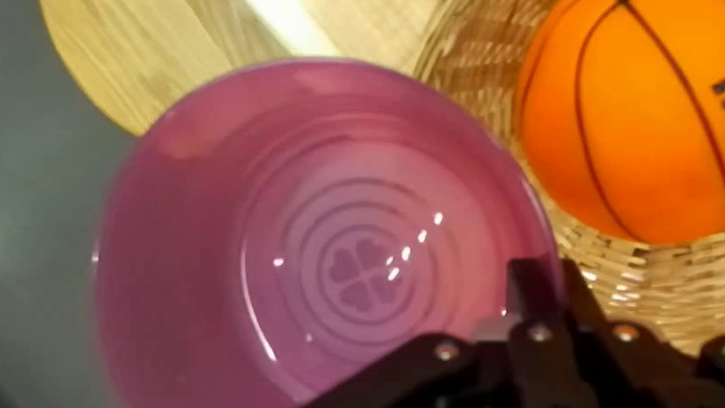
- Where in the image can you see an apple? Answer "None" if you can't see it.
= None
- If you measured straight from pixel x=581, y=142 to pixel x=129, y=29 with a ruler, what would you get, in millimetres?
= 689
